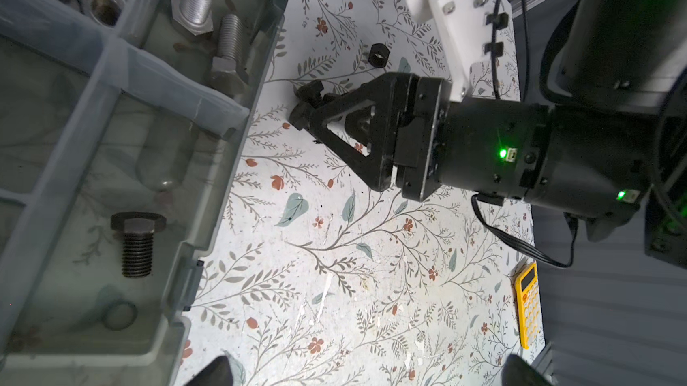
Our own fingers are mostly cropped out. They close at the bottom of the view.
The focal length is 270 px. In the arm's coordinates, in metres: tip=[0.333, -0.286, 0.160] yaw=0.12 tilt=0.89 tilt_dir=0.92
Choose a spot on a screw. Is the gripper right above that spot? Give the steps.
Screw: at (138, 226)
Spot straight below the gripper: (236, 309)
Gap right in the picture ≈ -0.061 m
Gap up in the picture ≈ 0.053 m
Picture right, in the arm's axes = (cos(yaw), sin(yaw)) = (cos(0.12), sin(0.12)) = (0.993, 0.120)
Picture up, in the arm's axes = (-sin(yaw), cos(yaw)) = (-0.120, 0.993)
Move = gap right × picture right + gap up × picture up = -0.061 × (0.993, 0.120) + 0.053 × (-0.120, 0.993) = (-0.067, 0.045) m
New position = tip + move = (0.333, -0.286) + (-0.067, 0.045) = (0.266, -0.241) m
Distance to move = √((-0.067)² + 0.045²) = 0.081 m
Lined up (within 0.02 m)? 0.081 ≥ 0.02, so no
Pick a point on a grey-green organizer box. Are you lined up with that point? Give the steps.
Grey-green organizer box: at (43, 349)
Spot straight below the gripper: (236, 309)
Gap right in the picture ≈ -0.093 m
Gap up in the picture ≈ -0.007 m
Picture right, in the arm's axes = (cos(yaw), sin(yaw)) = (cos(0.12), sin(0.12)) = (0.993, 0.120)
Picture up, in the arm's axes = (-sin(yaw), cos(yaw)) = (-0.120, 0.993)
Move = gap right × picture right + gap up × picture up = -0.093 × (0.993, 0.120) + (-0.007) × (-0.120, 0.993) = (-0.092, -0.018) m
New position = tip + move = (0.333, -0.286) + (-0.092, -0.018) = (0.241, -0.304) m
Distance to move = √((-0.092)² + (-0.018)²) = 0.094 m
Lined up (within 0.02 m)? 0.094 ≥ 0.02, so no
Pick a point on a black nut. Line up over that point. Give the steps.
Black nut: at (378, 54)
Spot straight below the gripper: (236, 309)
Gap right in the picture ≈ 0.123 m
Gap up in the picture ≈ 0.235 m
Picture right, in the arm's axes = (cos(yaw), sin(yaw)) = (cos(0.12), sin(0.12)) = (0.993, 0.120)
Picture up, in the arm's axes = (-sin(yaw), cos(yaw)) = (-0.120, 0.993)
Move = gap right × picture right + gap up × picture up = 0.123 × (0.993, 0.120) + 0.235 × (-0.120, 0.993) = (0.094, 0.248) m
New position = tip + move = (0.333, -0.286) + (0.094, 0.248) = (0.427, -0.038) m
Distance to move = √(0.094² + 0.248²) = 0.265 m
Lined up before the move (within 0.02 m)? 0.265 ≥ 0.02, so no
